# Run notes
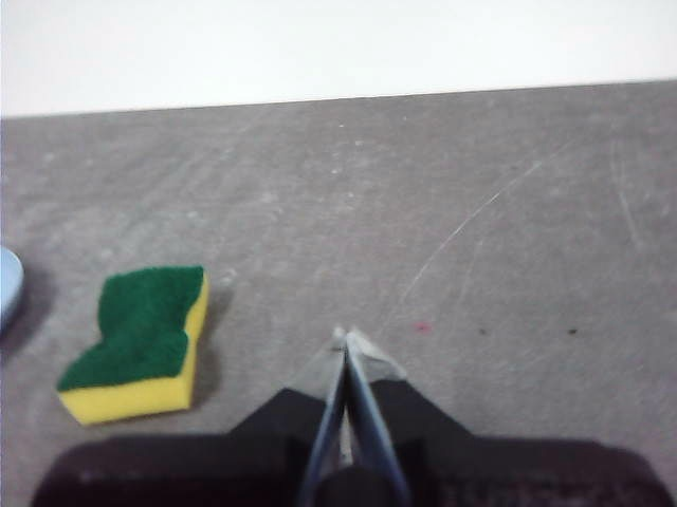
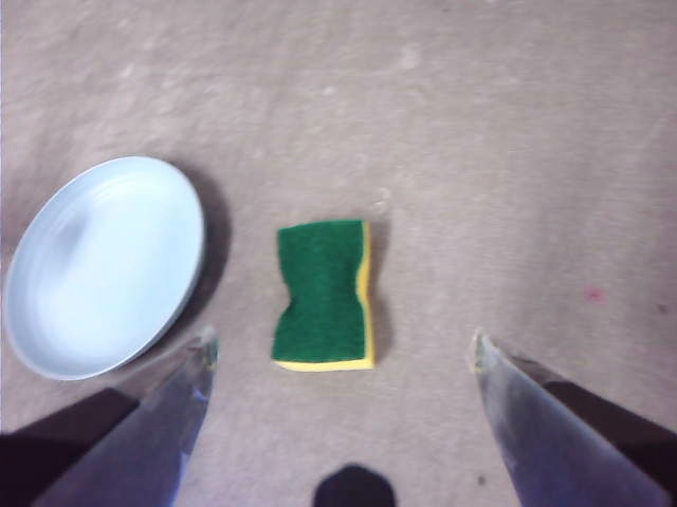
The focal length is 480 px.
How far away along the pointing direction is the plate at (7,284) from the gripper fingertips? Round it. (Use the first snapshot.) That'd be 22 centimeters.
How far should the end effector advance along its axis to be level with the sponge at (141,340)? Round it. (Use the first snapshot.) Looks like 12 centimeters.
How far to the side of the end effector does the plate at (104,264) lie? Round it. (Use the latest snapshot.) Maybe 22 centimeters to the left.
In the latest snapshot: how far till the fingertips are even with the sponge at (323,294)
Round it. 18 centimeters or so.
